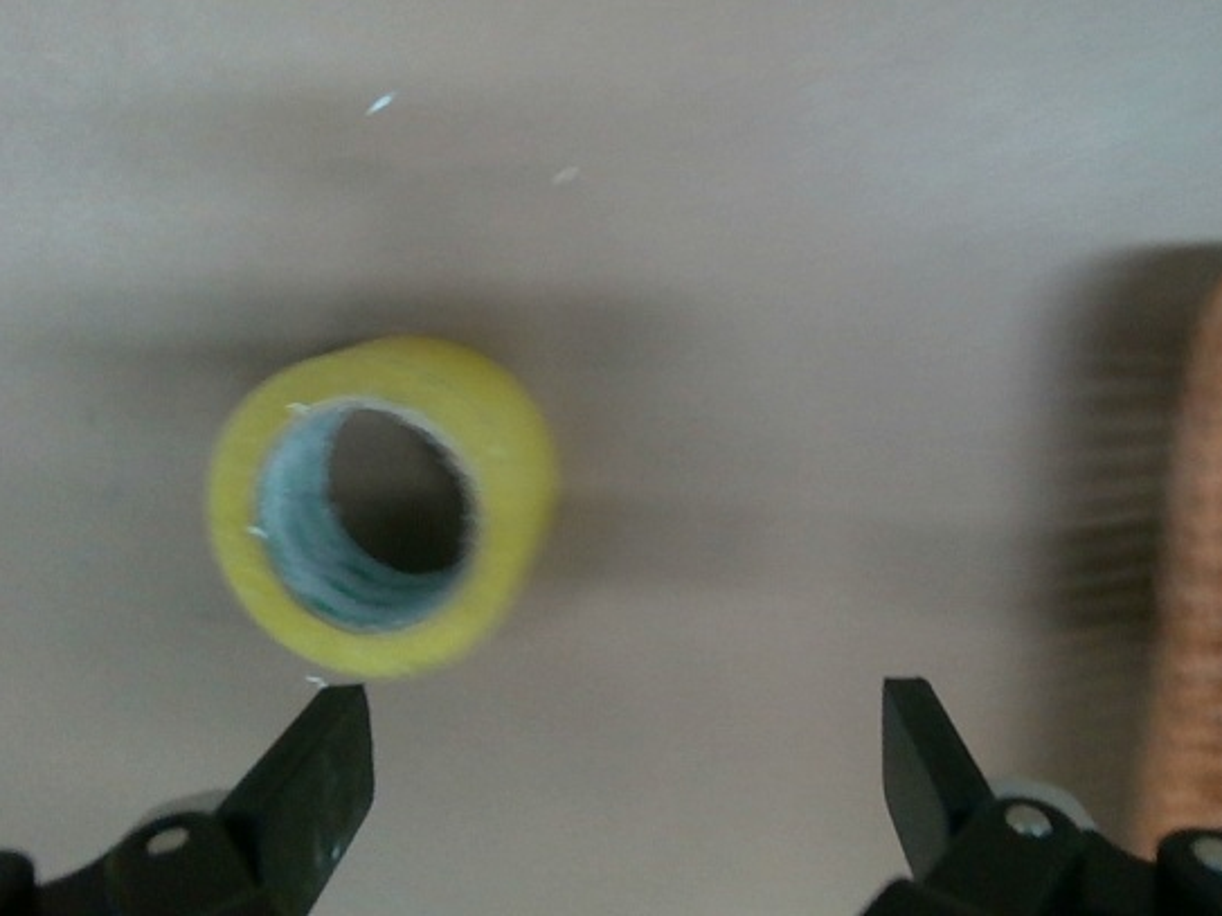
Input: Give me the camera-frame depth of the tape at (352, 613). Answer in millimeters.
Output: Roughly 296 millimeters.
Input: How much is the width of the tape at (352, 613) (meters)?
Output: Looks like 0.11 meters.
